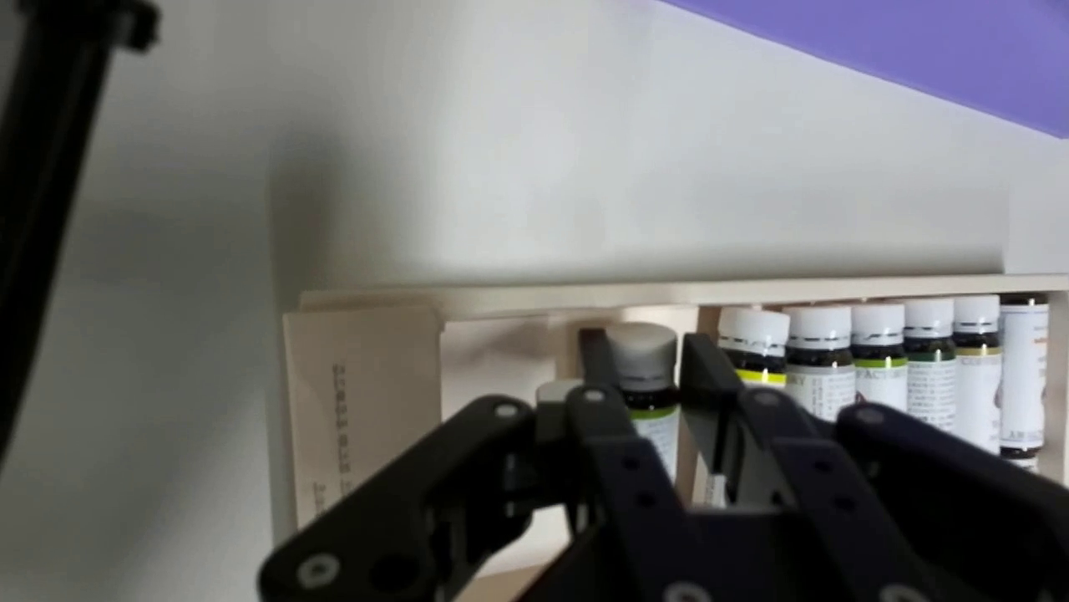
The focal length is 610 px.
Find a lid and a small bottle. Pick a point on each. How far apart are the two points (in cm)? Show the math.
Lid: pixel (640, 339), depth ≈ 16.7 cm
Small bottle: pixel (878, 349), depth ≈ 22.6 cm
Difference across the image ≈ 9.8 cm
Depth difference = 22.6 - 16.7 = 5.9 cm
Distance = sqrt(difference across the image^2 + depth difference^2) = sqrt(9.8^2 + 5.9^2) = 11.4 cm
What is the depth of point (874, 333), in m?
0.226
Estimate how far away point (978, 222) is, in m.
0.255
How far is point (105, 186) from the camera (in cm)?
15.2
